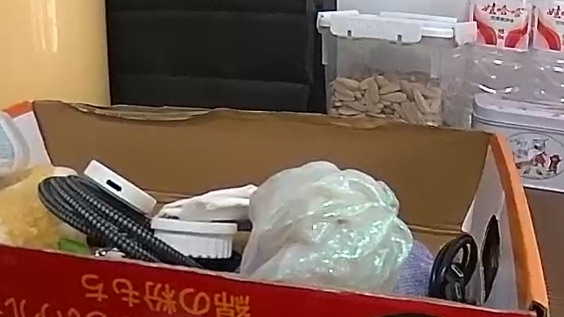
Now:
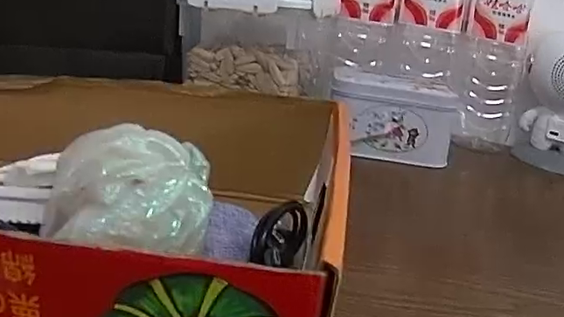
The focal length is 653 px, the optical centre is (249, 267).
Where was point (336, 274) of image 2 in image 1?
[544, 313]
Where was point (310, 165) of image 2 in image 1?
[469, 196]
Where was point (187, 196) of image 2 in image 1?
[390, 236]
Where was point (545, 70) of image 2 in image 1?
out of view
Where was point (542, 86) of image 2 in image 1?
out of view
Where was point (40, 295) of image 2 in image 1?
out of view
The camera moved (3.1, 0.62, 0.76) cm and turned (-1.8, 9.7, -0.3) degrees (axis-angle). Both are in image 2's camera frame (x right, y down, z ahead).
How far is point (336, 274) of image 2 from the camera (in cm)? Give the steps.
Same point in image 1: (544, 313)
Lens distortion: too large to triangulate
Estimated depth ≈ 18.1 cm
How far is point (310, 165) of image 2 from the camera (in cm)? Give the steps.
Same point in image 1: (469, 196)
Lens distortion: too large to triangulate
Estimated depth ≈ 39.6 cm
